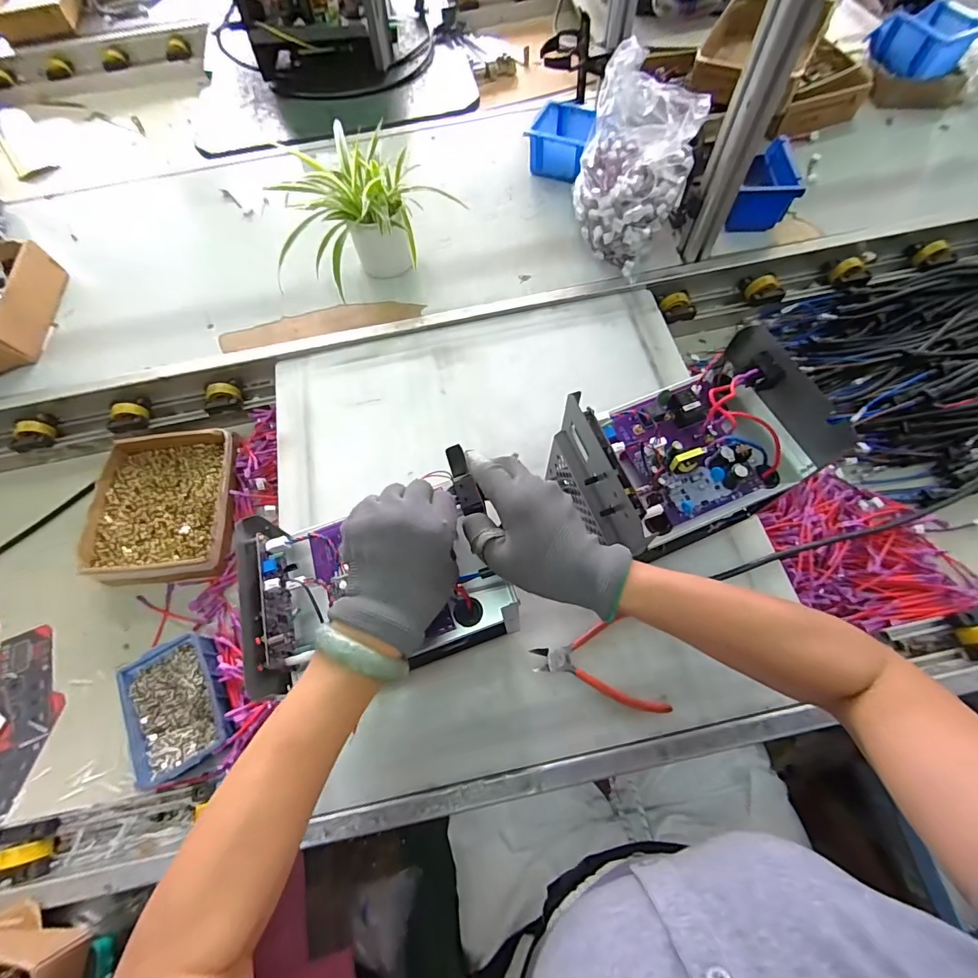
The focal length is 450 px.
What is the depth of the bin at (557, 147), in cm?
81.5
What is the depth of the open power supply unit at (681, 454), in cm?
44.9
